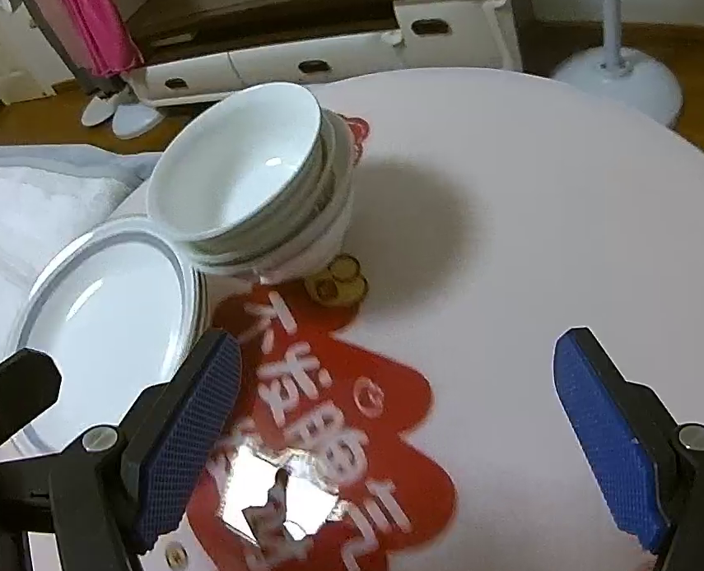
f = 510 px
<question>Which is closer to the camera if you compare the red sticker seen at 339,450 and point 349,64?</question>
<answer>The red sticker seen at 339,450.</answer>
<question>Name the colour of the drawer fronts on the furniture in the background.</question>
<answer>White or off-white</answer>
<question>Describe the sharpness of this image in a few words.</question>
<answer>Slightly soft and grainy</answer>
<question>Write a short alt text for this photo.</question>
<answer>A gripper with blue pads reaches over a round table holding stacked white bowls and plates.</answer>
